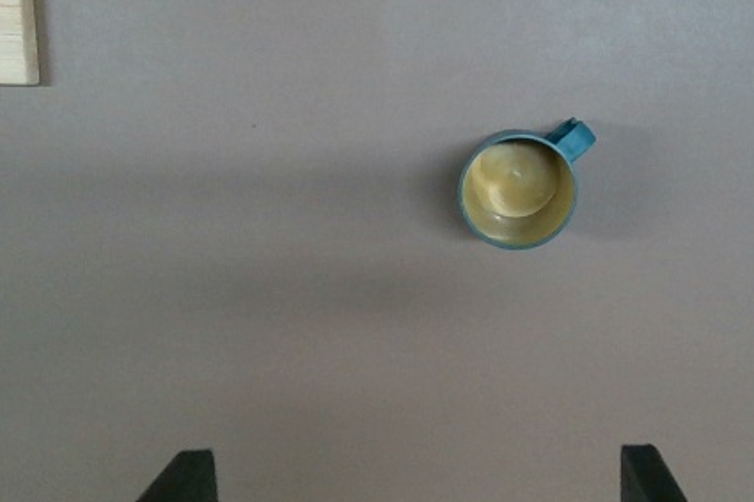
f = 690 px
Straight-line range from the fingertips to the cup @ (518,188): 41.4 cm.
